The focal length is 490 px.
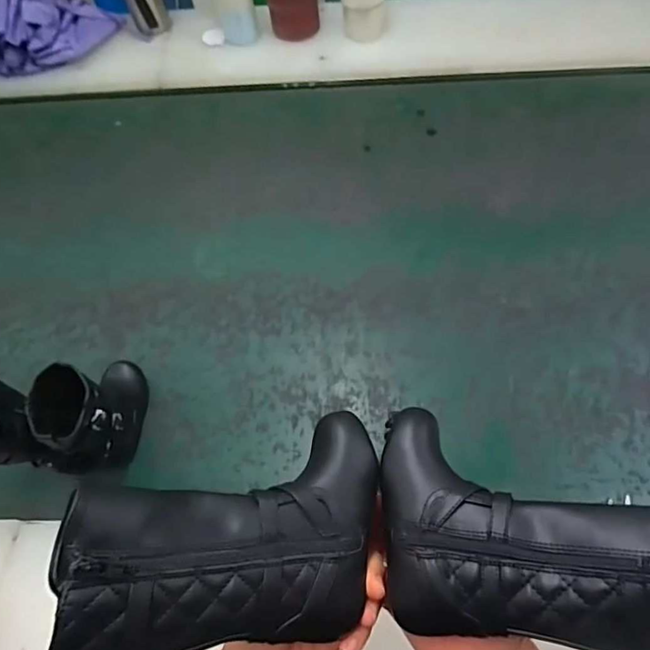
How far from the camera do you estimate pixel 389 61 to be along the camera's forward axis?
1037 mm

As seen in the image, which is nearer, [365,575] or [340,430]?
[365,575]

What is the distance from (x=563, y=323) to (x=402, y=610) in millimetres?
547

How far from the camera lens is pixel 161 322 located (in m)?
0.78

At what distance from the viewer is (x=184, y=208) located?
3.102 feet

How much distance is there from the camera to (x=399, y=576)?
302mm

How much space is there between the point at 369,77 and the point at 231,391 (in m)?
0.72

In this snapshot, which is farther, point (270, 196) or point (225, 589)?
point (270, 196)

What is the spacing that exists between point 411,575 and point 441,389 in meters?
0.39

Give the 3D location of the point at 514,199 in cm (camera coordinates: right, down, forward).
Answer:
(33.3, -21.9, 84.6)

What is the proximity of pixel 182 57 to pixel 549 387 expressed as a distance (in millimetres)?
894

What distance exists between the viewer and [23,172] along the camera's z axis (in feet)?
3.09

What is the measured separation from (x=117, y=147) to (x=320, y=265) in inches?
20.77

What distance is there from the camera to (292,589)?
28.2cm

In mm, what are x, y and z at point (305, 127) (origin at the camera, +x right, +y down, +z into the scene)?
(-37, -392, 992)

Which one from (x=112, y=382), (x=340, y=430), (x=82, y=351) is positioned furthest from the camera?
(x=82, y=351)

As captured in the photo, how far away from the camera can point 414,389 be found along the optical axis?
672mm

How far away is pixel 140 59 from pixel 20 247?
1.563 ft

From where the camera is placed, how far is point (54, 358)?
0.76 metres

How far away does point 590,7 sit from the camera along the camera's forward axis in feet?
3.65

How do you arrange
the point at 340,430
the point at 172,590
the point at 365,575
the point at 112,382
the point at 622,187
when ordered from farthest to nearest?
the point at 622,187
the point at 112,382
the point at 340,430
the point at 365,575
the point at 172,590

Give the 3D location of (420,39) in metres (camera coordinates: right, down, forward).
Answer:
(0.209, -0.614, 1.065)

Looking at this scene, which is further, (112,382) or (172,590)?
(112,382)
